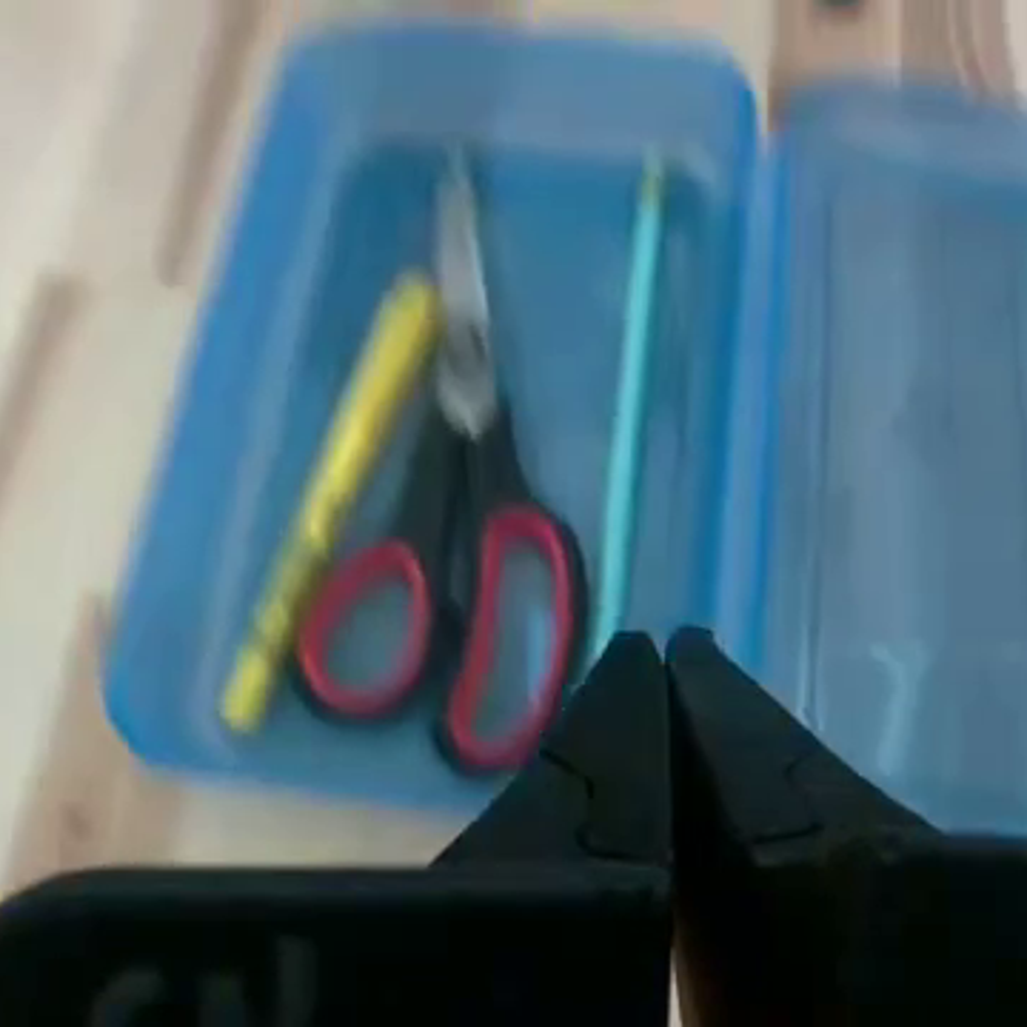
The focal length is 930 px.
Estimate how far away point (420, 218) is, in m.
0.288
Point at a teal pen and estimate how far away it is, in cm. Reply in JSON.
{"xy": [643, 266], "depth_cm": 27.5}
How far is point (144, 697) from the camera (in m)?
0.213
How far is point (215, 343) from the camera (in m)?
0.239
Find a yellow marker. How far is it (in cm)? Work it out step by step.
Pixel: (403, 338)
Edges: (238, 731), (427, 279)
Size in pixels = √((427 - 238)² + (731 - 279)²) = 490 px
Actual size ≈ 13.7 cm
Distance from the camera = focal length × actual size / size in pixels = 930 × 13.7 / 490 = 26.0 cm
